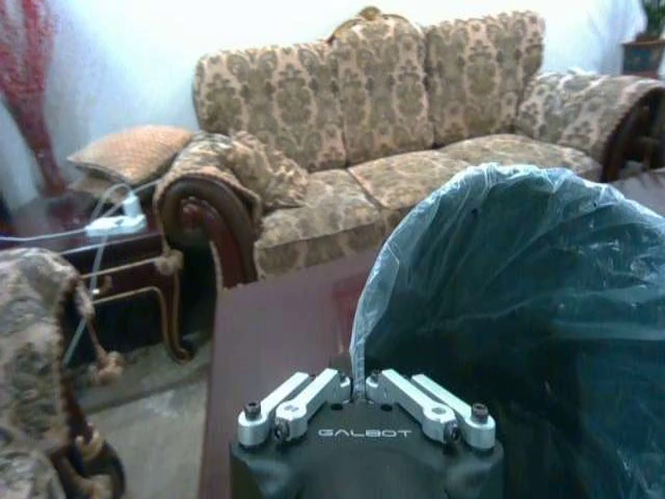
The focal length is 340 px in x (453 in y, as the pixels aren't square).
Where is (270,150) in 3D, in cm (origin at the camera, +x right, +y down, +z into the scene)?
(-32.5, -37.5, 164.0)

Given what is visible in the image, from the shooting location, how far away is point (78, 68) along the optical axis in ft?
5.950

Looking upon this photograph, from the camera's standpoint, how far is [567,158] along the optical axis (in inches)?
63.27

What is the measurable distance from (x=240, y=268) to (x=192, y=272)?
8.83 inches

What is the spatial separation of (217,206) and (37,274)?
1.932ft

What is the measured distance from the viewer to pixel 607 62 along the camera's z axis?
2.564 metres

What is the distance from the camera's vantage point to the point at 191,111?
6.569 ft

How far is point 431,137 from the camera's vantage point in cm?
199.1

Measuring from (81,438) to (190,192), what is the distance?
665 millimetres

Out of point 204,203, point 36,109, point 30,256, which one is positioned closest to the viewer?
point 30,256

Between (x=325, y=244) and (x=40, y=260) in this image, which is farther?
(x=325, y=244)

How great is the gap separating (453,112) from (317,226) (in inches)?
43.82

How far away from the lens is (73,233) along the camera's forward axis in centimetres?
137.1

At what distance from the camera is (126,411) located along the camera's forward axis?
4.499 ft

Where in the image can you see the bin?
[529,334]

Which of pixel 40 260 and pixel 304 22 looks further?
pixel 304 22

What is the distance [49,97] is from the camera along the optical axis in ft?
5.985

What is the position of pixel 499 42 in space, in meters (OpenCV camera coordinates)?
(0.949, -0.928, 1.970)
